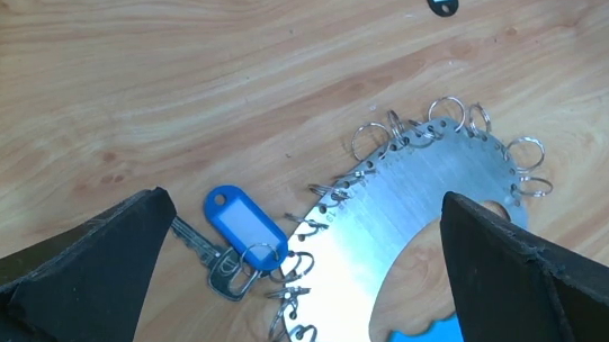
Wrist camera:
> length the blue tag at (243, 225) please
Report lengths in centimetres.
about 4.8 centimetres
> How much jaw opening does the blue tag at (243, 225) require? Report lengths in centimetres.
about 2.1 centimetres
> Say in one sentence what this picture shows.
The picture shows a key with a blue tag next to a curved metallic-looking plate lined with rings on a wooden surface, seen between two dark gripper fingers.
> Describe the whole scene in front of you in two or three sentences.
A curved, pale grey plate with many small metal rings along its edge lies on a light wooden surface. Beside it is a key with a blue tag attached by a ring, and parts of a blue object and a black object show at the edges of the view. The two dark fingers of my gripper reach in from the left and right.
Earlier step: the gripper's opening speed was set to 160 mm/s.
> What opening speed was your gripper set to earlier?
My gripper's opening speed was set to 160 mm/s.
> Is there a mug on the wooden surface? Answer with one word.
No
